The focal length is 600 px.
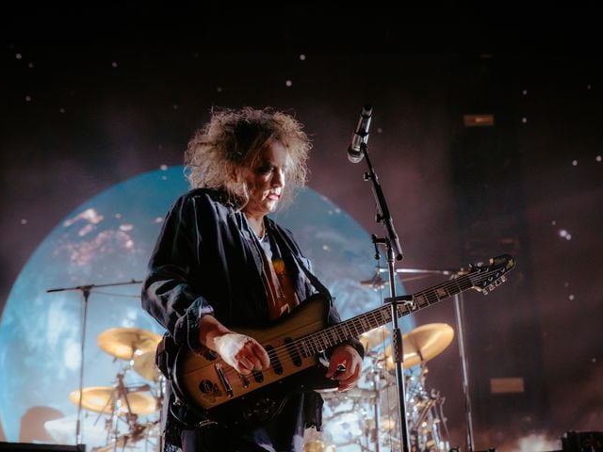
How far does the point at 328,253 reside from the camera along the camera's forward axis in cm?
710

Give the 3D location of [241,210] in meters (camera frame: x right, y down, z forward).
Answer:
(-0.26, -0.07, 2.62)

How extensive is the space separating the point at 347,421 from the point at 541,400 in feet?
7.96

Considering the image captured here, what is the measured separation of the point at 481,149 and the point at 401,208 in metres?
1.26

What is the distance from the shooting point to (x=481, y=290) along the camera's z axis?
2.96 meters

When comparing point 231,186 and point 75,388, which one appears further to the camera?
point 75,388

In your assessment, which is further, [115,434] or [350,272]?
[350,272]

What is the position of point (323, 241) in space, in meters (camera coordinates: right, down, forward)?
(0.26, 0.18, 7.13)

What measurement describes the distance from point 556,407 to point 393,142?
367 centimetres

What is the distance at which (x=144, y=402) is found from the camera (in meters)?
6.31

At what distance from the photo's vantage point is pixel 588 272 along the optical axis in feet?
24.1

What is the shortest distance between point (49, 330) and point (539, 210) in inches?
234

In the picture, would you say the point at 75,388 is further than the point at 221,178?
Yes

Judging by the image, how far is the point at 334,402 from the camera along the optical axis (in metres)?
6.08

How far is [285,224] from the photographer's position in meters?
7.12

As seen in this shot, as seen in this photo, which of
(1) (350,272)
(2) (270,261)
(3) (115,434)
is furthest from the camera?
(1) (350,272)

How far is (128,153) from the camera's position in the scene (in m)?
7.12

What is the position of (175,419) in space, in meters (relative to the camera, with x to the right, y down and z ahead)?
(-0.43, 0.66, 2.07)

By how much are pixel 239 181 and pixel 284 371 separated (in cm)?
89

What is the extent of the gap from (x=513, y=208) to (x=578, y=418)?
256 centimetres

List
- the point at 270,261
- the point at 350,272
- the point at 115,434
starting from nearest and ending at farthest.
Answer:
the point at 270,261 → the point at 115,434 → the point at 350,272

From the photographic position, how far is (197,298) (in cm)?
204

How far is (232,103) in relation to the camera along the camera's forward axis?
724cm
